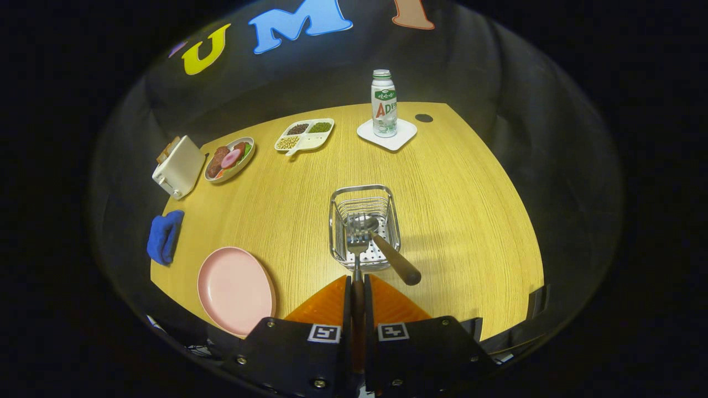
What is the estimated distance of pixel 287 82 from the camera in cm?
45.9

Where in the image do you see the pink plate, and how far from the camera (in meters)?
[235,290], 0.227 meters

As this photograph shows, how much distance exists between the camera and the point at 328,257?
0.26 meters

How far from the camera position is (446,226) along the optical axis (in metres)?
0.26

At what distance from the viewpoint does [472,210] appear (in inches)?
10.58

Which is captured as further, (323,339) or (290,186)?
(290,186)

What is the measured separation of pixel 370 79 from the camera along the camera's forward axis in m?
0.47

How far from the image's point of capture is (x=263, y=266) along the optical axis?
25.8 centimetres

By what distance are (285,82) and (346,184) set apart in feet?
1.75

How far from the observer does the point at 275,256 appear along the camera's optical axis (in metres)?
0.27

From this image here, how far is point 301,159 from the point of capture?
40.0 centimetres

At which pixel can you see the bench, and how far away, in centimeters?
[442,210], 27.7 centimeters

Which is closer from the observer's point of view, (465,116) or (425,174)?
(425,174)

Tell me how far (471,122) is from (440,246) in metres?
0.66

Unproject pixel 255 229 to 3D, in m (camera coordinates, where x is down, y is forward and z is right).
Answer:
(0.051, 0.302, -0.197)

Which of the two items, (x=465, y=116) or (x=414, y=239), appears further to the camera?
(x=465, y=116)

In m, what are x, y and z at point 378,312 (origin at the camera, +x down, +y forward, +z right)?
(0.068, 0.085, 0.011)

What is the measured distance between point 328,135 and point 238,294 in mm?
444

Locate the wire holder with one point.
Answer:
(378,253)

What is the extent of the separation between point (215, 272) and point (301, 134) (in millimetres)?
435
